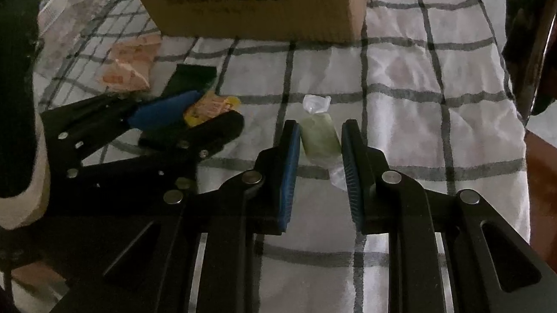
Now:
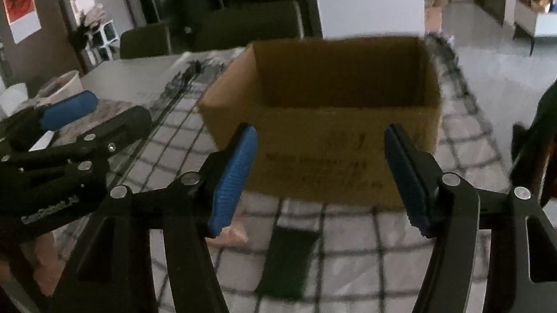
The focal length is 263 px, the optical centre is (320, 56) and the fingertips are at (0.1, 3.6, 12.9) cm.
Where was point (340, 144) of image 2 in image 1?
out of view
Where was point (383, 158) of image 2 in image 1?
out of view
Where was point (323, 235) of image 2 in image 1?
[224, 75]
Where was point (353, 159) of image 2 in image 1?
out of view
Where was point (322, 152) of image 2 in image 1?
out of view
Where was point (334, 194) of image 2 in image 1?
[243, 22]
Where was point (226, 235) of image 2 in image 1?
[125, 76]
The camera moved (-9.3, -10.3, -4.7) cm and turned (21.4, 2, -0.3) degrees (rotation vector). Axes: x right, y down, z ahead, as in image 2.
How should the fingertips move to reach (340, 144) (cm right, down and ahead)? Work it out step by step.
In image 1: out of view, so can't triangulate
Depth: about 21.3 cm
Right of the camera: about 1.7 cm
Down from the camera: about 7.4 cm
Offset = (right, down, depth) - fingertips = (1.7, 7.4, 21.3) - (0.1, 3.6, 12.9) = (1.6, 3.8, 8.4) cm
Is that point where the fingertips would close? no
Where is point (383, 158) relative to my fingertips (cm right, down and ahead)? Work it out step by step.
In image 1: out of view, so can't triangulate
Depth: about 21.1 cm
Right of the camera: about 5.5 cm
Down from the camera: about 8.8 cm
Offset = (right, down, depth) - fingertips = (5.5, 8.8, 21.1) - (0.1, 3.6, 12.9) = (5.4, 5.2, 8.2) cm
Is that point where the fingertips would close? no
